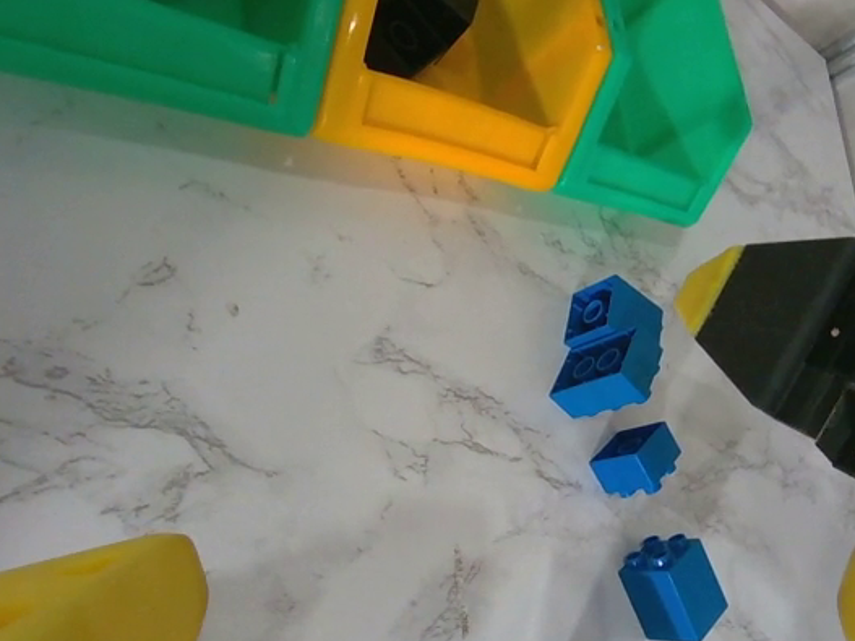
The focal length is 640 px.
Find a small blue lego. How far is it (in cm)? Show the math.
Location: (638, 456)
Opposite edges: (601, 481), (675, 441)
Size in the image = √((675 - 601)² + (481 - 441)²) = 84 px
Physical size ≈ 4.2 cm
Depth = focal length × physical size / size in the image = 640 × 4.2 / 84 = 32.0 cm
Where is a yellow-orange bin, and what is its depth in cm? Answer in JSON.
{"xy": [479, 132], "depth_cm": 26.8}
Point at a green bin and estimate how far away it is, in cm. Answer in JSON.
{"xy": [231, 52], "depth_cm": 20.1}
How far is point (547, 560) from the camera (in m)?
0.290
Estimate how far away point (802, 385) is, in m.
0.195
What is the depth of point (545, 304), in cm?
33.0
